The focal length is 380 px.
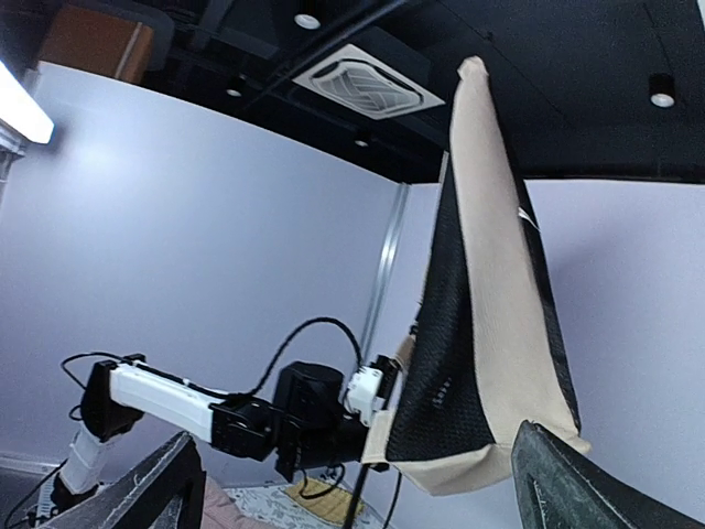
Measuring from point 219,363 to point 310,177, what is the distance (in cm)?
51.9

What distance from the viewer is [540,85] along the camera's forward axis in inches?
107.28

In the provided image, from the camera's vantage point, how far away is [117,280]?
706 millimetres

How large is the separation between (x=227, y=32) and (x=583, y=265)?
2.937 metres

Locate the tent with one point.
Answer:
[496,331]

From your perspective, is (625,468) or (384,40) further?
(384,40)

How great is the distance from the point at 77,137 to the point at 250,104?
3148mm

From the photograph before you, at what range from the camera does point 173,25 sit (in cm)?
208.3

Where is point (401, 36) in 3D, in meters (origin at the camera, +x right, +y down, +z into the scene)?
(0.372, -1.779, 2.588)

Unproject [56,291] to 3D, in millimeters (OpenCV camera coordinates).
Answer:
(-636, 62, 627)

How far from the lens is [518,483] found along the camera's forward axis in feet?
0.302

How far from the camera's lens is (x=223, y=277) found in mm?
847

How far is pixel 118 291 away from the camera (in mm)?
710

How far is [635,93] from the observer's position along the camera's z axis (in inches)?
89.21

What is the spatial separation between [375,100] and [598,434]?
2851 millimetres

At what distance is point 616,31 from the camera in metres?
1.813

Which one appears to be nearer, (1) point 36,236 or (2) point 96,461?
(2) point 96,461

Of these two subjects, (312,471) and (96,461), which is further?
(312,471)
